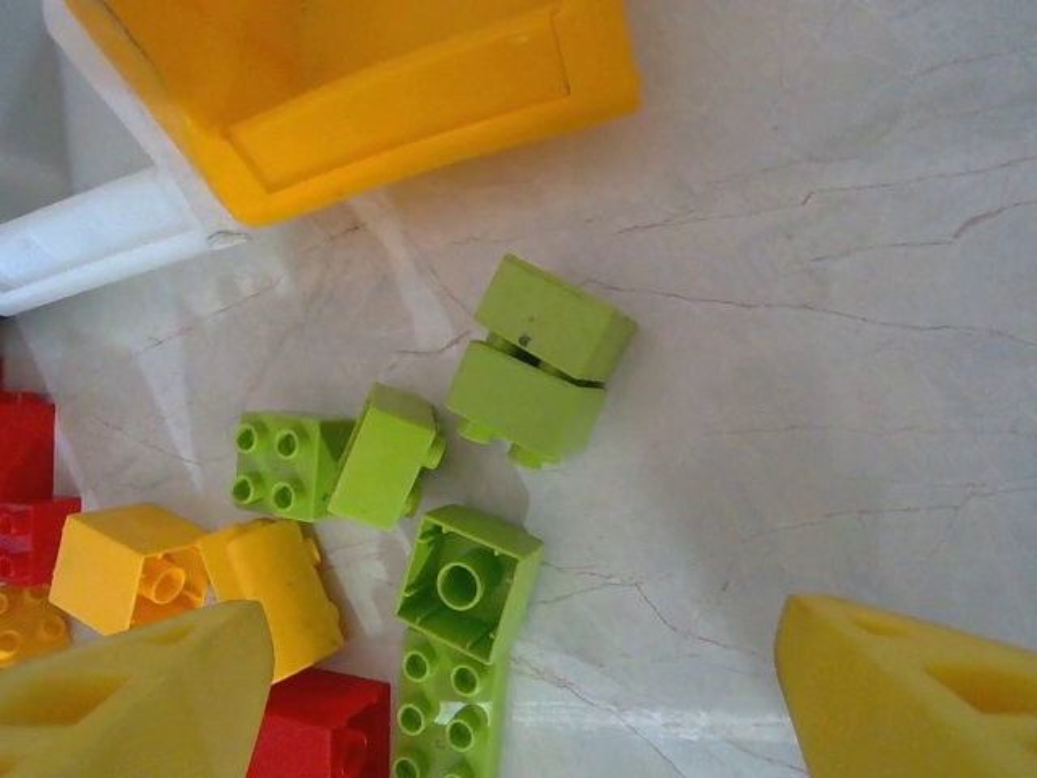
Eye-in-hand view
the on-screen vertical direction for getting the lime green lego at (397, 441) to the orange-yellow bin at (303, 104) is up
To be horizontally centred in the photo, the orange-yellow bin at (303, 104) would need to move right.
